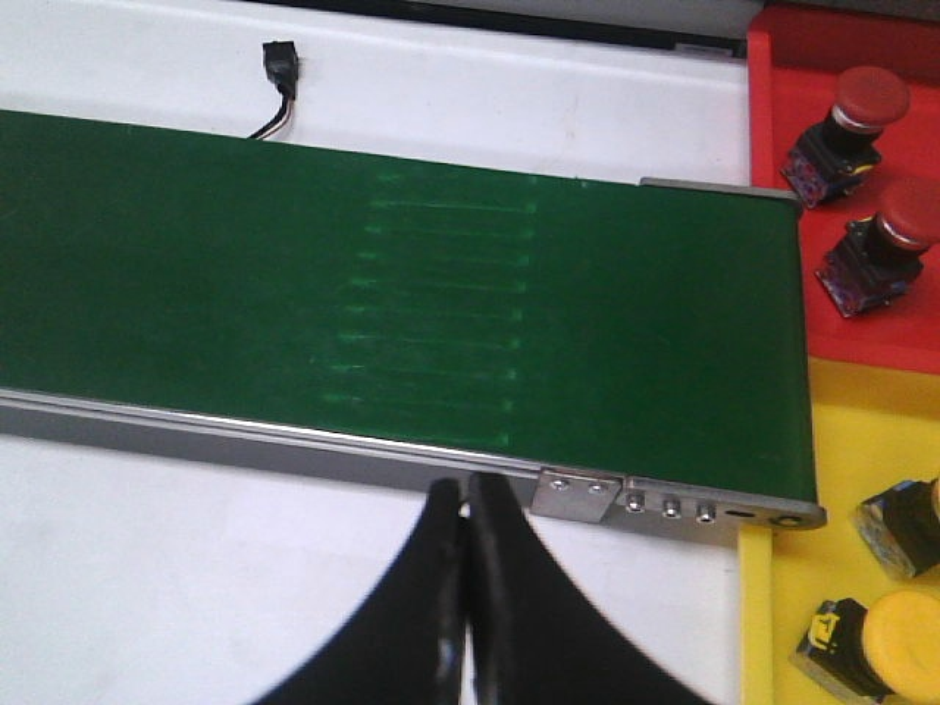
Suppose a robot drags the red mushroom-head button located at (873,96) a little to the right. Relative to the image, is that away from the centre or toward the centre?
Away from the centre

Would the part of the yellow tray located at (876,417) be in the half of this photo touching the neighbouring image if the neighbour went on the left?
No

